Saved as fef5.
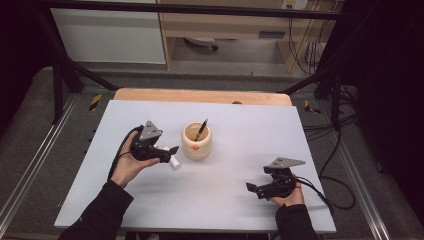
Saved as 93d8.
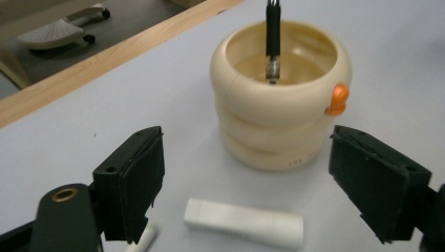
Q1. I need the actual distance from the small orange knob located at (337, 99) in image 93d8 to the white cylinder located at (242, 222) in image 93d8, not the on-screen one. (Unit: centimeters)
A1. 10.8 cm.

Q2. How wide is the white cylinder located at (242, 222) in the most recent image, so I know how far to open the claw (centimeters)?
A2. 2.2 cm.

